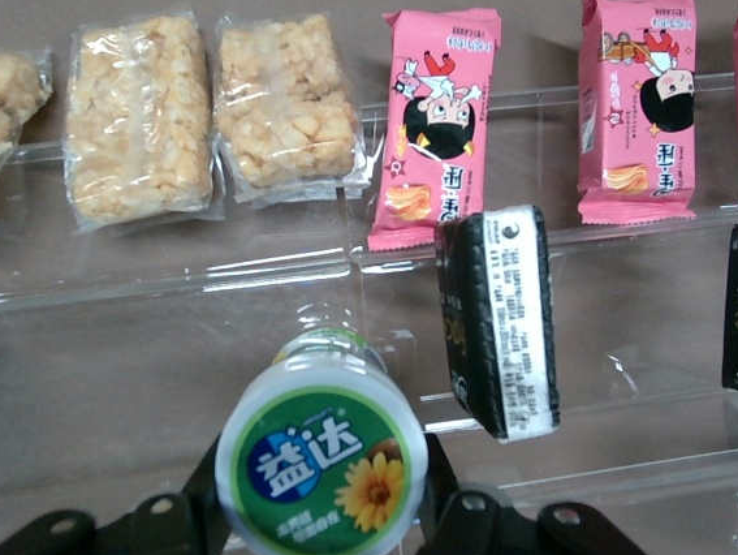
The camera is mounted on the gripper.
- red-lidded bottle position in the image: Not in frame.
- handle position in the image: No handle in this image.
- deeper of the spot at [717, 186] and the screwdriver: Screwdriver not found.
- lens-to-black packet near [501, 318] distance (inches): 6.3
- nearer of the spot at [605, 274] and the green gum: green gum
